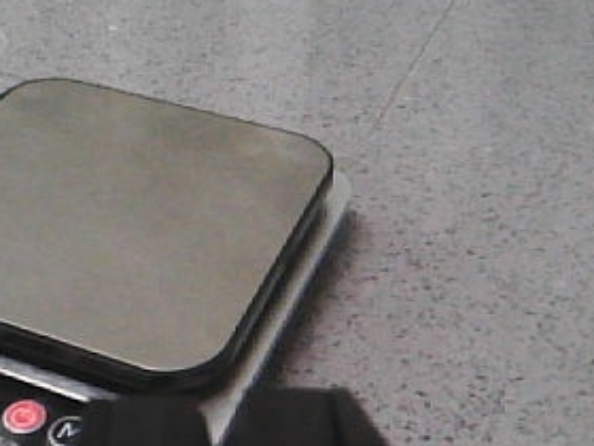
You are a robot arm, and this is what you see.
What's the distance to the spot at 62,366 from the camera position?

12.0 in

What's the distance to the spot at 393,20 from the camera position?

23.3 in

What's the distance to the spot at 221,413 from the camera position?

12.0 in

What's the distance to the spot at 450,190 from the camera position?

17.9 in

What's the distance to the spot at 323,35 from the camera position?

22.4 in

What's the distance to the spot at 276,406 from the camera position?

4.3 in

